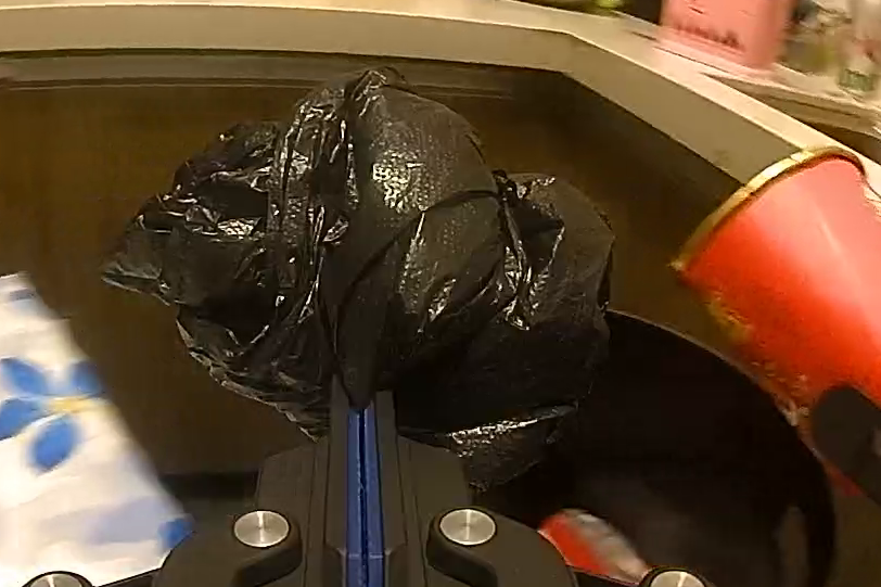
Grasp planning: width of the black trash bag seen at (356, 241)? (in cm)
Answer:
I'd say 6.8 centimetres.
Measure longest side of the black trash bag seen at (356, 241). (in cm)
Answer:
I'd put the black trash bag seen at (356, 241) at 9.8 centimetres.
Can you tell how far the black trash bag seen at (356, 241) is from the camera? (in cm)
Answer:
That's 12.1 centimetres.
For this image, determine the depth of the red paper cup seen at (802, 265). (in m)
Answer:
The camera is 0.139 metres from the red paper cup seen at (802, 265).
